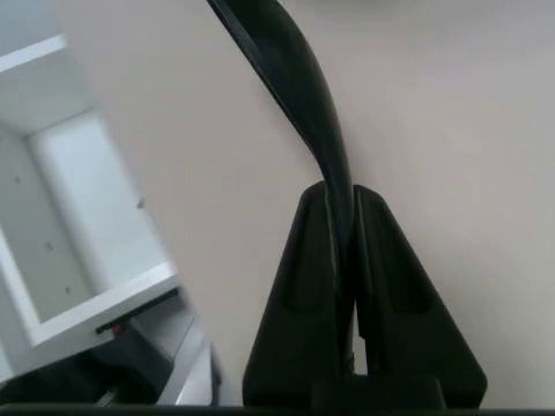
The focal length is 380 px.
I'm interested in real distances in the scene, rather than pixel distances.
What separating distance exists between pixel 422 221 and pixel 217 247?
0.334 ft

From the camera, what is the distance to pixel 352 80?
0.197 meters

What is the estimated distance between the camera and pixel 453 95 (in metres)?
0.199

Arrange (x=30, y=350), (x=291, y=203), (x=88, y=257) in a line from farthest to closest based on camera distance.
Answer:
(x=88, y=257) → (x=30, y=350) → (x=291, y=203)

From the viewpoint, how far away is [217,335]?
0.169 meters

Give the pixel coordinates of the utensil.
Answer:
(290,80)

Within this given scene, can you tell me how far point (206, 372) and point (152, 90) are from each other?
621 mm

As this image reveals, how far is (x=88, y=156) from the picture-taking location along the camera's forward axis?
598mm

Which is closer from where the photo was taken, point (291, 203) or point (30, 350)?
point (291, 203)

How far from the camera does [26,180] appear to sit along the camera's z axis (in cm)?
55.6

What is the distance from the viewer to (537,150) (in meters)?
0.196

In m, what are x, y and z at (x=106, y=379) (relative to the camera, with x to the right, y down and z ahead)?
(-0.324, 0.328, 0.755)

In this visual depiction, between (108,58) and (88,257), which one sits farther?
(88,257)

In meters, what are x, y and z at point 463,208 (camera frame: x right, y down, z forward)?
(0.096, 0.000, 0.189)

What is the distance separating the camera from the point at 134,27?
193 millimetres

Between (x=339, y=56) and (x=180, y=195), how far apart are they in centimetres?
10.9

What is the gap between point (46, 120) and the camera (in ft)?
1.927

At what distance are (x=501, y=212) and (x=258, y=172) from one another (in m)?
0.128
